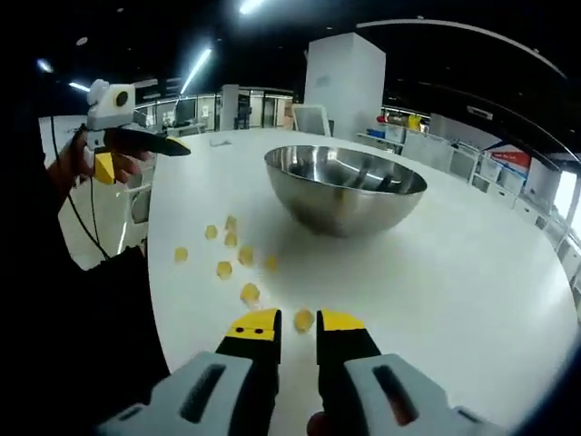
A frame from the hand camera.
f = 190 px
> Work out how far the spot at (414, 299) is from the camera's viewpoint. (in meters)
It's about 0.147 m away.
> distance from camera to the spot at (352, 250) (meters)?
Around 0.210 m.
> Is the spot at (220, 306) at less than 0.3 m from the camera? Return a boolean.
true
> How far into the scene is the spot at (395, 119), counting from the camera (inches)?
Around 81.3 in.
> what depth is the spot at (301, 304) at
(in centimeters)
About 14.4 cm.
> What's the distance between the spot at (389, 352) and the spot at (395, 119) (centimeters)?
Straight line: 270.4 cm.
